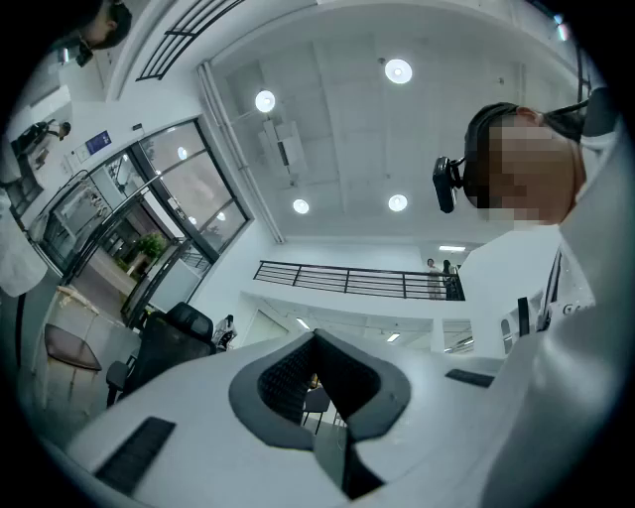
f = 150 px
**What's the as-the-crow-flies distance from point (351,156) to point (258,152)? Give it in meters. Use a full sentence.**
The distance separating point (351,156) and point (258,152) is roughly 3.00 meters.

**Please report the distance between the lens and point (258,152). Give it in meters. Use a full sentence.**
By my estimate, point (258,152) is 4.21 meters from the camera.

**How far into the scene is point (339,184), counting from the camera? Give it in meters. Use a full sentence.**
Point (339,184) lies at roughly 4.65 meters from the camera.

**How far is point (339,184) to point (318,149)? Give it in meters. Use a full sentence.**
A straight line from point (339,184) to point (318,149) would be 1.28 meters long.

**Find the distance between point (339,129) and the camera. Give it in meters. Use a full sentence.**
The distance from the camera to point (339,129) is 3.47 meters.

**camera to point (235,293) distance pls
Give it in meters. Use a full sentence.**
The estimated depth of point (235,293) from the camera is 4.08 meters.

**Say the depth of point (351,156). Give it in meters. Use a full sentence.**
The camera is separated from point (351,156) by 3.97 meters.

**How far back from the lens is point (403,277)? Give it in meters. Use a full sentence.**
Relative to the camera, point (403,277) sits at a depth of 3.73 meters.

